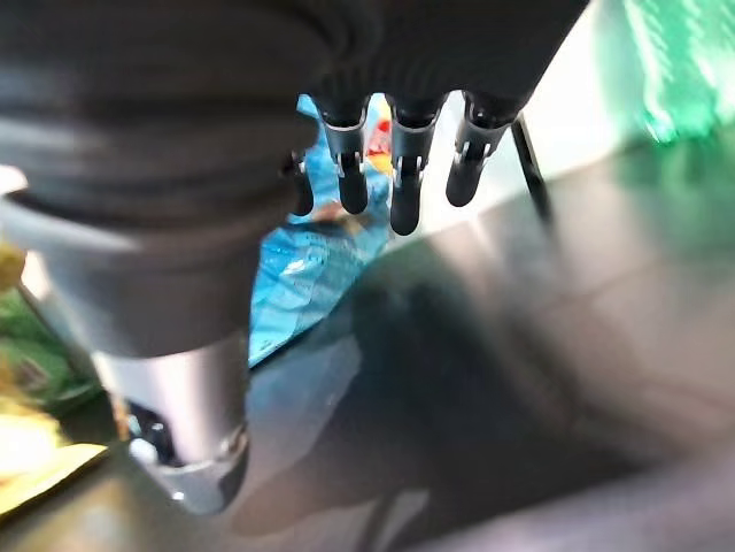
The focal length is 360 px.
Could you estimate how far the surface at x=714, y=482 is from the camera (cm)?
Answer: 8.3 cm
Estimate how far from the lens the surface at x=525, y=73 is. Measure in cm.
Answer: 7.4 cm
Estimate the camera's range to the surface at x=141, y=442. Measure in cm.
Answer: 7.2 cm
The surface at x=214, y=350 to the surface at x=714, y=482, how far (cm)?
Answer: 11.6 cm
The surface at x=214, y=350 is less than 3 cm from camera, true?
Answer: no
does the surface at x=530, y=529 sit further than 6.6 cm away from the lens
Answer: yes
